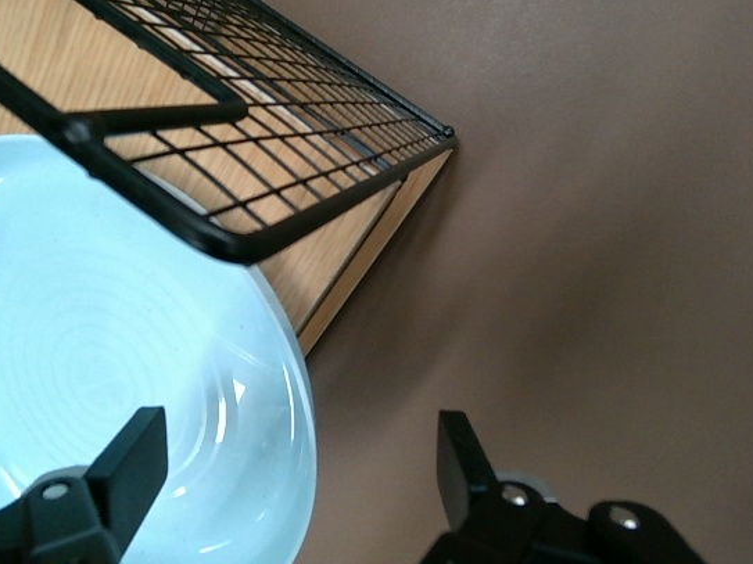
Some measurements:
<question>Before approaching the plate at 61,356, how far must I move horizontally and vertically to be lined up? Answer in a sentence.</question>
<answer>Go 95 mm to the left and 8 mm up.</answer>
<question>Give me the depth of the plate at 61,356. Tell me briefly.</question>
<answer>Approximately 202 mm.</answer>
